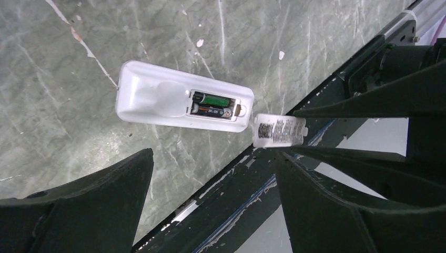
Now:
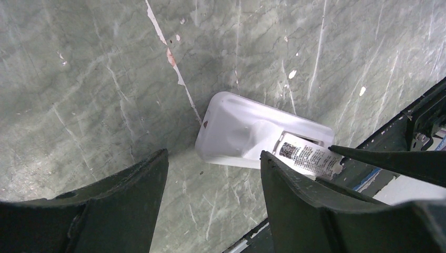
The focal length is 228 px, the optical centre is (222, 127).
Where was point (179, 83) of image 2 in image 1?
[89, 55]
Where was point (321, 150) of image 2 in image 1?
moved
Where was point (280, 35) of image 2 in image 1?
[177, 9]
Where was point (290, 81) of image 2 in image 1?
[199, 49]
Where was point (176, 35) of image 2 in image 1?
[76, 15]
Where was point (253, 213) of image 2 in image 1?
[195, 173]
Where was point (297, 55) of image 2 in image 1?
[200, 25]
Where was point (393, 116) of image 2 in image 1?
[324, 77]
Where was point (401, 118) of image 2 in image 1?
[334, 79]
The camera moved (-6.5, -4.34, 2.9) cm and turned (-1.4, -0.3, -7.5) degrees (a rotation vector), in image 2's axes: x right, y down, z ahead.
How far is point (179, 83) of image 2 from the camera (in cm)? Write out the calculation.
In image 1: (89, 55)
Lens distortion: small
With the camera's turn undone = (89, 55) rotated by (1.4, 0.3, 7.5) degrees = (100, 32)
Disparity in x = 100 - 179 = -79 px
Pixels from centre = 100 - 222 = -122 px
Depth = (focal length × move right - pixels from centre × move ahead) / disparity = (228 × (-6.5) - (-122) × 2.9) / (-79) = (-1482 - (-353.8)) / (-79) = -1128.2 / (-79) = 14.3 cm
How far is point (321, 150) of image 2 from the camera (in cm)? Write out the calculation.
In image 1: it moved, so can't triangulate
Depth ≈ 17.5 cm
